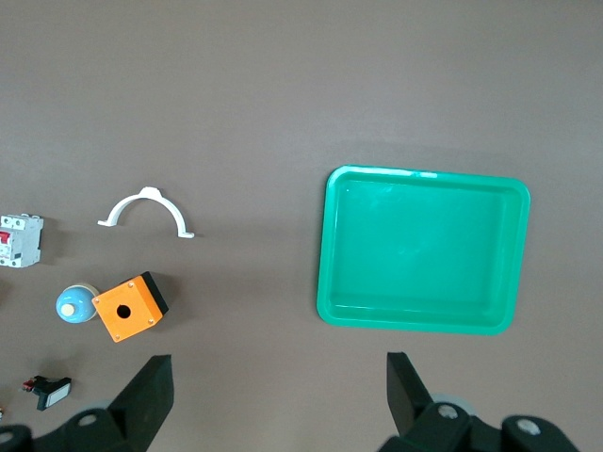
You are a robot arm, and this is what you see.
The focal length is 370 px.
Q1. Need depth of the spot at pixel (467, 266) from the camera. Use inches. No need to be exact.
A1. 25 in.

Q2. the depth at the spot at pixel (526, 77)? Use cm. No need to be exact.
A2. 59 cm.

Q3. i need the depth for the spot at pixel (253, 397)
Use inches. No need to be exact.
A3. 25 in.

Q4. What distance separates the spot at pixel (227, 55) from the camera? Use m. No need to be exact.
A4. 0.57 m.

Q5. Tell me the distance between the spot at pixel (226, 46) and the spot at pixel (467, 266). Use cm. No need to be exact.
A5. 54 cm.

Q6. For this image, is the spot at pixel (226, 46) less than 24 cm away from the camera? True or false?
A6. False.

